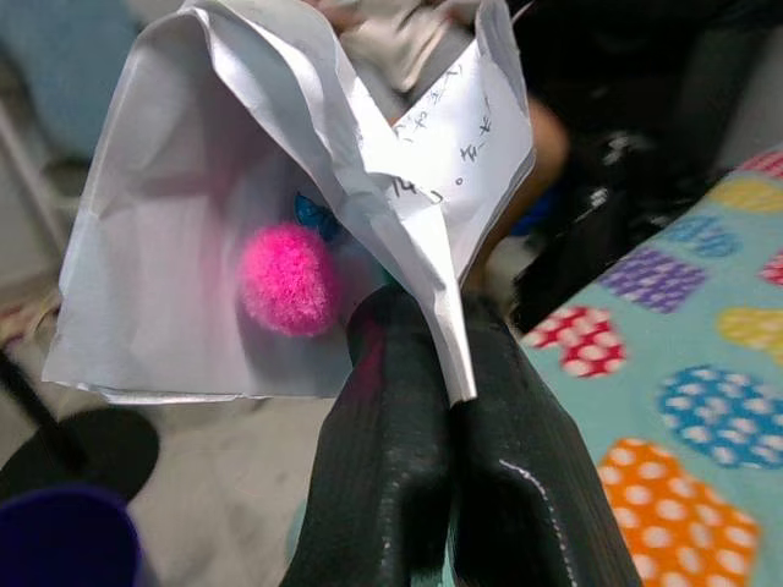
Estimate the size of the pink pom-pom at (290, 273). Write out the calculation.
Real size: about 2.4 cm
Opposite edges: (290, 223), (290, 336)
Apparent size = 336 - 223 = 113 px
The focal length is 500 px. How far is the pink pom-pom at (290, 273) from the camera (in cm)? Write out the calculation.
Depth = focal length * real size / apparent size = 500 * 2.4 / 113 = 10.6 cm
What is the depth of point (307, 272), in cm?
10.1
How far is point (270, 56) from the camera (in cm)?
7.3
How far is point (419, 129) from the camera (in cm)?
11.0
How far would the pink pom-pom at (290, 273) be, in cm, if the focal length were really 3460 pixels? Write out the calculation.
Depth = focal length * real size / apparent size = 3460 * 2.4 / 113 = 73.5 cm
